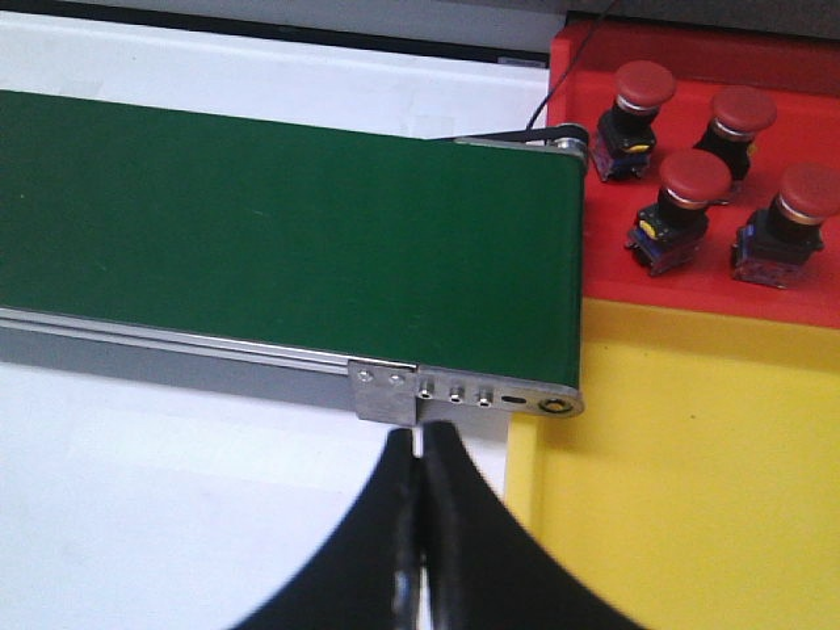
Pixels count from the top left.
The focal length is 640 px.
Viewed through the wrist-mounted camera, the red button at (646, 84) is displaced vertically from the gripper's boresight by 2 in up.
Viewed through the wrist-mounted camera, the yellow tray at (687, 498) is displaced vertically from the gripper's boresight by 6 in down.
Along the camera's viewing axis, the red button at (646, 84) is 16 in out.
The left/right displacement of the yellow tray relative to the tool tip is 5 in to the right.
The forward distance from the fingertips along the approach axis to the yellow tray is 7 in.
